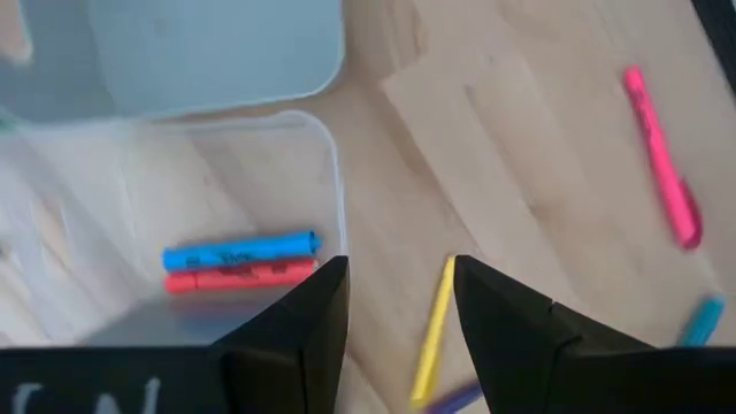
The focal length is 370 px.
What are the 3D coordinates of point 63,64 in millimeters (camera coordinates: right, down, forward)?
(-197, -93, 236)

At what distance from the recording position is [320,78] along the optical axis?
261mm

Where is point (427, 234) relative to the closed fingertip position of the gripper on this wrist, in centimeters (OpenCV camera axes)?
(3.3, -0.1, 17.4)

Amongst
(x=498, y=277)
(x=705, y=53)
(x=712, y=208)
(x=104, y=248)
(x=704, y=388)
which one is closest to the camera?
(x=704, y=388)

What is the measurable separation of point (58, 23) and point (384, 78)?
213 mm

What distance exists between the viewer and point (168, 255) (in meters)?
0.280

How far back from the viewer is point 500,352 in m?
0.078

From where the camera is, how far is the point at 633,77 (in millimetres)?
247

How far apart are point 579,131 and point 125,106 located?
1.081ft

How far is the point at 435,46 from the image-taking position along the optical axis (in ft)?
0.830

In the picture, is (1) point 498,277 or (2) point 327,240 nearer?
(1) point 498,277

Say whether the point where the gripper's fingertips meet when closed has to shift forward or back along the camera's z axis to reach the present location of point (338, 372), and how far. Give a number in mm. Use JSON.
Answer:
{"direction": "back", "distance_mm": 23}

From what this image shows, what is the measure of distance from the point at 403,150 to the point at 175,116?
0.558 ft

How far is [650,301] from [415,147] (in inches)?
8.62

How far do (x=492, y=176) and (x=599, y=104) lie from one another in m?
0.087

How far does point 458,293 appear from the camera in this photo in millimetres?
102

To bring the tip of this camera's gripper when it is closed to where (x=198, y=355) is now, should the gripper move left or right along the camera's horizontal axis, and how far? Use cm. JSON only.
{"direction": "left", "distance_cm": 2.7}

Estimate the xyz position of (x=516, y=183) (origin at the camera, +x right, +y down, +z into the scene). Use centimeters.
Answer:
(10.7, -2.0, 27.1)

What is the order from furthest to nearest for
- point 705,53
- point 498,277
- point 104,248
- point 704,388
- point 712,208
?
1. point 104,248
2. point 712,208
3. point 705,53
4. point 498,277
5. point 704,388

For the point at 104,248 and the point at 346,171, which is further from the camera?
the point at 104,248

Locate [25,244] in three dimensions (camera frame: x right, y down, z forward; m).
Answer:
(-0.287, 0.028, 0.306)

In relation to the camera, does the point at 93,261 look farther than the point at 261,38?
Yes

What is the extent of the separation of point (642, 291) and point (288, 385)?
0.324 meters

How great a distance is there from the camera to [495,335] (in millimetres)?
80

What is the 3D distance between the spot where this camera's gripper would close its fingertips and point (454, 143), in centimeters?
17.8

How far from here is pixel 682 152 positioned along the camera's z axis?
0.858 feet

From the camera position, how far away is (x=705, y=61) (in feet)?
0.810
